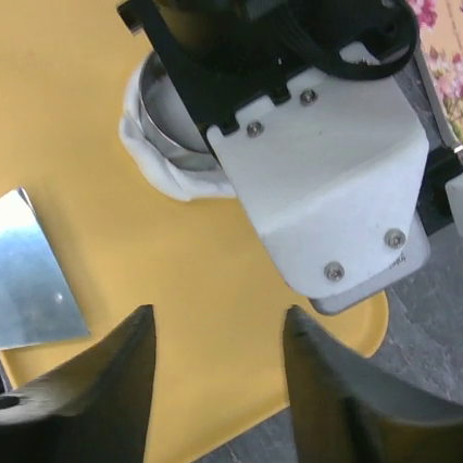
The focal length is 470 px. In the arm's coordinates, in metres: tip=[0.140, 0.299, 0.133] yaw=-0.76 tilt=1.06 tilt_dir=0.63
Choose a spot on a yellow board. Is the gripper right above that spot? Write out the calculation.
Yellow board: pixel (1, 71)
Spot straight below the gripper: (155, 321)
Offset right in the image ≈ -0.088 m
Offset up in the image ≈ 0.135 m
Image right, in the arm's axes = (cos(yaw), sin(yaw)) = (cos(-0.76), sin(-0.76)) = (0.725, -0.689)
Image up, in the arm's axes = (-sin(yaw), cos(yaw)) = (0.689, 0.725)
Move = offset right * image right + offset up * image up = -0.088 * (0.725, -0.689) + 0.135 * (0.689, 0.725) = (0.029, 0.159) m
Goal = tip + move = (0.140, 0.299) + (0.029, 0.159) = (0.169, 0.458) m
Distance to move = sqrt(0.029^2 + 0.159^2) = 0.162 m
Lined up (within 0.02 m)? 0.162 >= 0.02, so no
